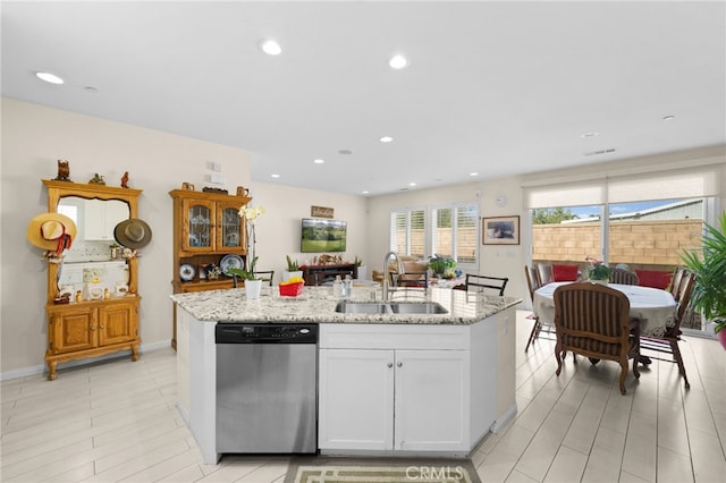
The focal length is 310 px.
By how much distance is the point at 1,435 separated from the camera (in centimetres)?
211

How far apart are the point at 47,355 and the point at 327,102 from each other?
3.58 metres

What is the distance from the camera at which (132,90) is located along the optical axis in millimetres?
2740

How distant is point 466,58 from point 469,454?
8.72ft

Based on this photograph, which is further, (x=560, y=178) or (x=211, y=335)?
(x=560, y=178)

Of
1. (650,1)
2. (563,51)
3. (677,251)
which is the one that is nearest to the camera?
(650,1)

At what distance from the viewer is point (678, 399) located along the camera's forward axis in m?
2.61

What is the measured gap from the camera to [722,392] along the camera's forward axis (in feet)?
8.89

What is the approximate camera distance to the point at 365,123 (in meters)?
3.47

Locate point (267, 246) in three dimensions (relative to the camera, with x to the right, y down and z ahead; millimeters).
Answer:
(-2219, 118, 7180)

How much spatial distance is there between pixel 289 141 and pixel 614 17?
3.36 meters

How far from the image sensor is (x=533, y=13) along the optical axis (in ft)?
5.82

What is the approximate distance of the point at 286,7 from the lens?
1.76 metres

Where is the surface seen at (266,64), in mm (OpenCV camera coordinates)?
(-728, -1333, 2328)

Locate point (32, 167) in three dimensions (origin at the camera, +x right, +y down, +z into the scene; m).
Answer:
(-3.24, -0.73, 3.04)

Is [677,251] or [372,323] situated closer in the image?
[372,323]

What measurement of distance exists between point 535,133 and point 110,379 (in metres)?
5.30

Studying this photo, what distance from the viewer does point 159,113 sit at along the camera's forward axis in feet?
10.6

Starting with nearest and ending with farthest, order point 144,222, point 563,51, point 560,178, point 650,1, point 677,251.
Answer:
1. point 650,1
2. point 563,51
3. point 144,222
4. point 677,251
5. point 560,178

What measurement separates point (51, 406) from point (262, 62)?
3190mm

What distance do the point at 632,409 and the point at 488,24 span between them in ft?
9.98

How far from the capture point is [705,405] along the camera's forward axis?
252 cm

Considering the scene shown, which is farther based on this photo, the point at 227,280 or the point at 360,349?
the point at 227,280
